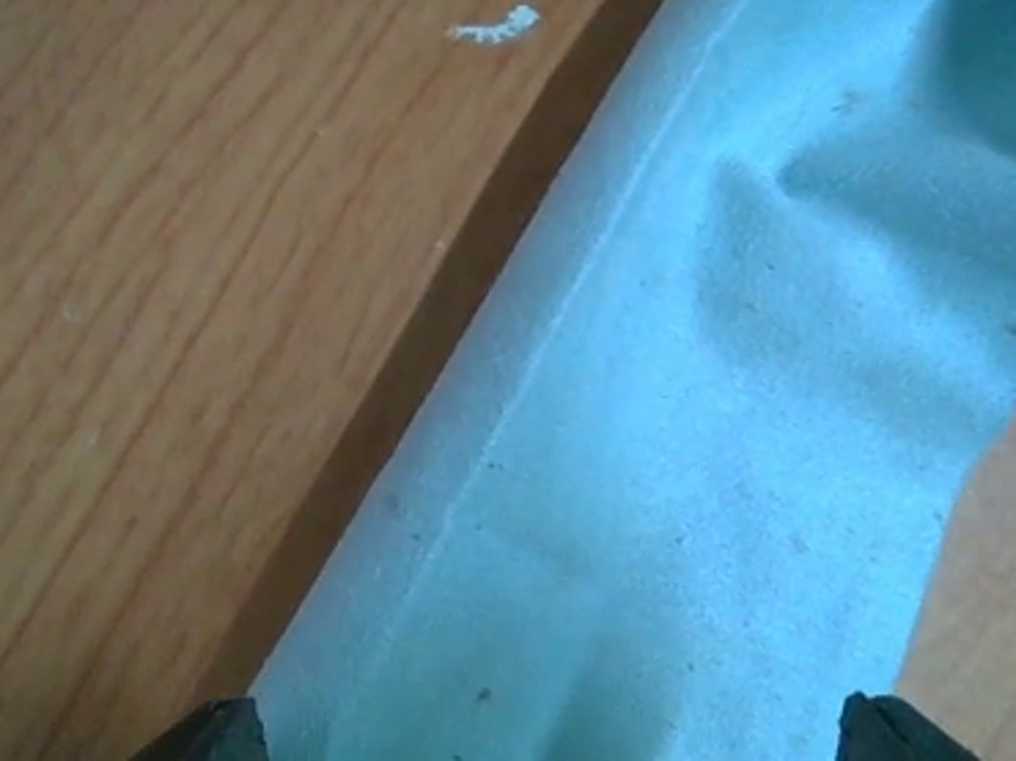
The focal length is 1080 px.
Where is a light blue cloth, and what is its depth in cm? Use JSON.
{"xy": [561, 674], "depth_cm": 11.5}
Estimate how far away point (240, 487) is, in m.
0.112
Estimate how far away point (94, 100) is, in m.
0.113
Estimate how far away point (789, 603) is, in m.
0.124
